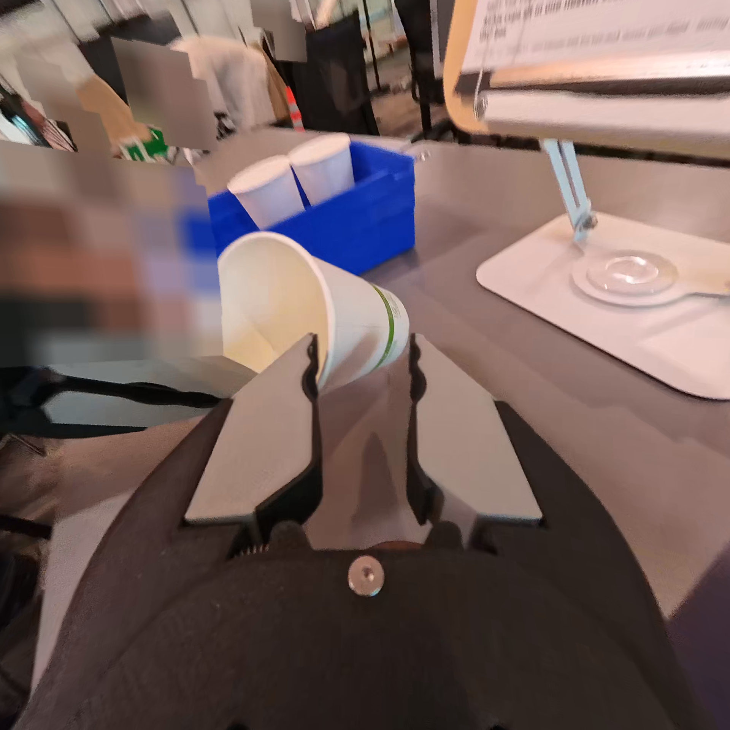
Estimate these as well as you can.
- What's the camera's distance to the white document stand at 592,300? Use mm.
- 268 millimeters
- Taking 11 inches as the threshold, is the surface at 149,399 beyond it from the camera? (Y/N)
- N
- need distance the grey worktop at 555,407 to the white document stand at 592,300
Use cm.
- 12 centimeters
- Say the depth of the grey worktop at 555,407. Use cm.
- 22 centimeters
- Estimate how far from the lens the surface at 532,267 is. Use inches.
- 12 inches
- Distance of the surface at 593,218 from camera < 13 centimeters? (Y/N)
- N
